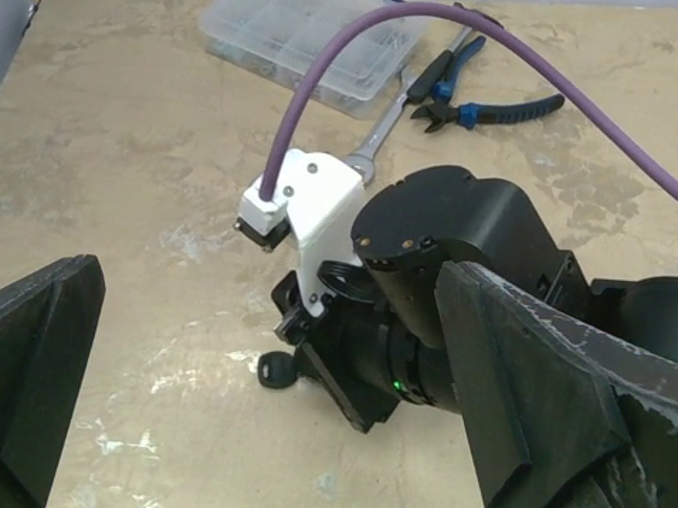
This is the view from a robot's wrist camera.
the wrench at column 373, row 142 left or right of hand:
right
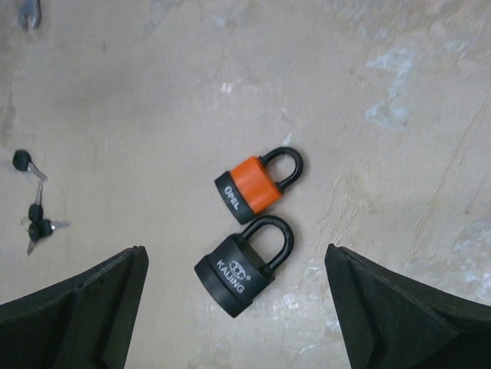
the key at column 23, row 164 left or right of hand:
left
